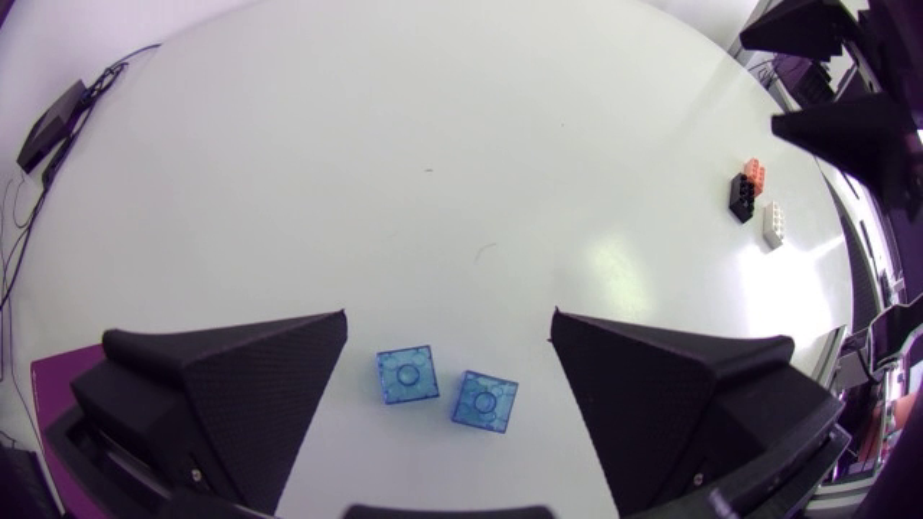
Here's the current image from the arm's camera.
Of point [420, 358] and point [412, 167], point [420, 358] is higher.
